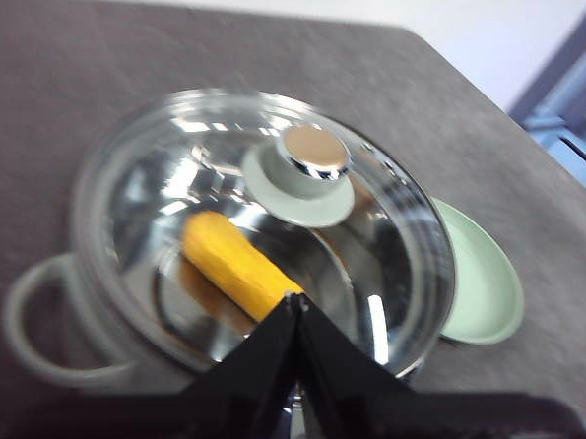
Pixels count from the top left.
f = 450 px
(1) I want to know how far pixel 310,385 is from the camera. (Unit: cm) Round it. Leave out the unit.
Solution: 10
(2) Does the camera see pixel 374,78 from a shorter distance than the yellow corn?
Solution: no
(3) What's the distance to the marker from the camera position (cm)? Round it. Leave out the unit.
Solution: marker not visible
